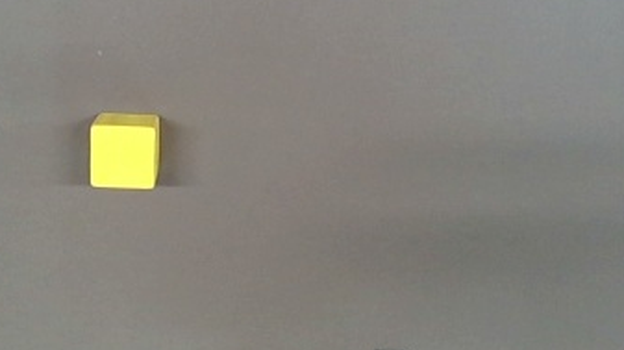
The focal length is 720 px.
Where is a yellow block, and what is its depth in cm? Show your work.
Location: (126, 141)
Edge pixels: (125, 115), (125, 187)
Span in pixels = 187 − 115 = 72 px
Real span ≈ 5.6 cm
Depth = focal length × real span ÷ span in pixels = 720 × 5.6 ÷ 72 = 56.0 cm
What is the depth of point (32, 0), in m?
0.571
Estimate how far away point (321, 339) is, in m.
0.627
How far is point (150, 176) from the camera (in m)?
0.549
